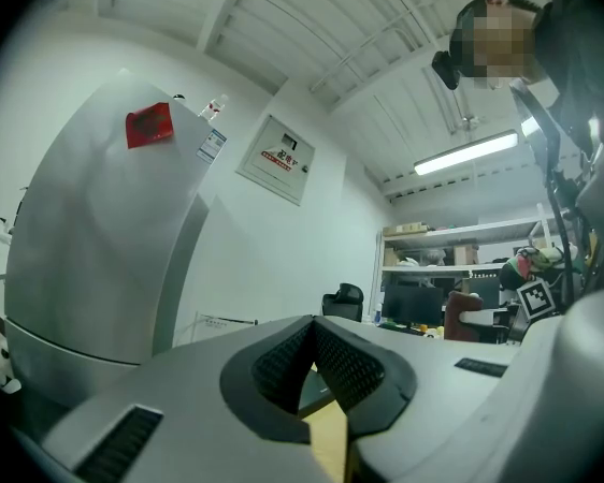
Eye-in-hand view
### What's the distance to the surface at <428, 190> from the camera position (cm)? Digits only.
223.5

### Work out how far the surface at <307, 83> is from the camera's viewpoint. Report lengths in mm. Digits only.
1232

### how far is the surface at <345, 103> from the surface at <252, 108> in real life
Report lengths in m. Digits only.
0.894

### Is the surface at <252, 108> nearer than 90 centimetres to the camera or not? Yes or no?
No

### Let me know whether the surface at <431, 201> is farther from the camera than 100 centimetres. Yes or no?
Yes

